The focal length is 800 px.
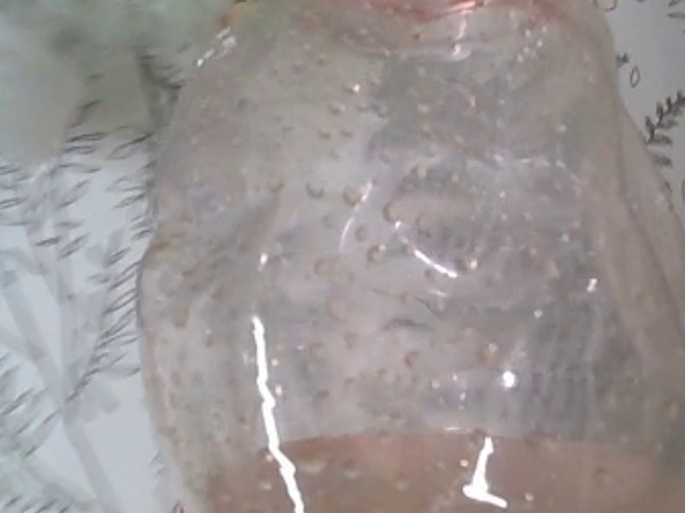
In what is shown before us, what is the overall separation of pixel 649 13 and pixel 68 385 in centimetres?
17.0

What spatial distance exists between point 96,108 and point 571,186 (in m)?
0.14

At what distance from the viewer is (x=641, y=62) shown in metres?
0.20

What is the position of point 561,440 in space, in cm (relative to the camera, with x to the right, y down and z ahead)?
(1.8, 1.5, 6.2)

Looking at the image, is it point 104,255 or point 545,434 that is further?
point 104,255

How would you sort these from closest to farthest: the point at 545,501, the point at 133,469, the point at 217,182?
1. the point at 545,501
2. the point at 217,182
3. the point at 133,469

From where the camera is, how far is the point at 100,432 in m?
0.18

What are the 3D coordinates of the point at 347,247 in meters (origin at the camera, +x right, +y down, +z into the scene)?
(0.001, -0.001, 0.072)

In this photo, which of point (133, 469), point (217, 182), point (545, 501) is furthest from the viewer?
point (133, 469)

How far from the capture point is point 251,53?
3.37 inches

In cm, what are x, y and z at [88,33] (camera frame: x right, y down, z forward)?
(-5.6, -4.9, 19.1)

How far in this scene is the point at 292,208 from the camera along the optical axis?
7.6 cm

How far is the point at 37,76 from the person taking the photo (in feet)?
0.51

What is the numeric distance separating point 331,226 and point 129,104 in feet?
0.43

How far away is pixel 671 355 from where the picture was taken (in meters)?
0.07

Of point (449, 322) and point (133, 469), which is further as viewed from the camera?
point (133, 469)

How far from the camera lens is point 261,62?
0.276ft

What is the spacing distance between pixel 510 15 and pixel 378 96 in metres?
0.02

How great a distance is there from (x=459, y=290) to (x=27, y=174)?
14.4cm

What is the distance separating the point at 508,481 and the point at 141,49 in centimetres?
15.8

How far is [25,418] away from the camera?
0.18m

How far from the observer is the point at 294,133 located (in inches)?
3.10
